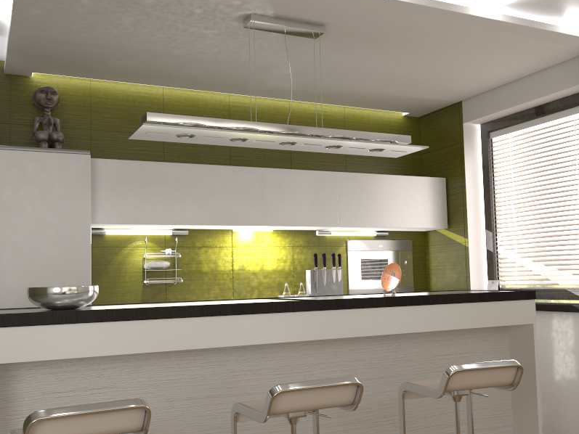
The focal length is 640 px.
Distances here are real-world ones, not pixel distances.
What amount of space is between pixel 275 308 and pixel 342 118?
279cm

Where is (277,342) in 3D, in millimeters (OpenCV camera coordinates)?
(-59, 600, 3048)

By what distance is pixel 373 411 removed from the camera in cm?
348

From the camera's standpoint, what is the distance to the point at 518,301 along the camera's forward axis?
12.3ft

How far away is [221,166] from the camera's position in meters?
4.61

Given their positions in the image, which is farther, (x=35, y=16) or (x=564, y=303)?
(x=564, y=303)

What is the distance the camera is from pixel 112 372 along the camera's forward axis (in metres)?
2.90

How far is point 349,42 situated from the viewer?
3.95 meters

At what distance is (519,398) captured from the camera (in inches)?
152

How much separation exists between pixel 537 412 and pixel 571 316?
34.4 inches

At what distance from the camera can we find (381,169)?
561 centimetres

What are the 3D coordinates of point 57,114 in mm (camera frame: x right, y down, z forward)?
(-1604, -708, 4469)

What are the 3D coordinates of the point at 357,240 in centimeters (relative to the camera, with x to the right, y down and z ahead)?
(57, 20, 541)

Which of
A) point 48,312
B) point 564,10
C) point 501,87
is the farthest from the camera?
point 501,87

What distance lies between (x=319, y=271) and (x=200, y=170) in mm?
1269

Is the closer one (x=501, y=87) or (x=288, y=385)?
(x=288, y=385)

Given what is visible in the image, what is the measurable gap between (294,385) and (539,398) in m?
2.04

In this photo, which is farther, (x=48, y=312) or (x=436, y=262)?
(x=436, y=262)

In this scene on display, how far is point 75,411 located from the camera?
2.01 metres

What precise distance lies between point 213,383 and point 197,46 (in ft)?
6.68

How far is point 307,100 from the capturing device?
5200 mm

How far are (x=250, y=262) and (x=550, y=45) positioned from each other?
8.46 ft

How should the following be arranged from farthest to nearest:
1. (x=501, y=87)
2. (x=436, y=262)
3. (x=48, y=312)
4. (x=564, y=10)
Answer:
1. (x=436, y=262)
2. (x=501, y=87)
3. (x=564, y=10)
4. (x=48, y=312)
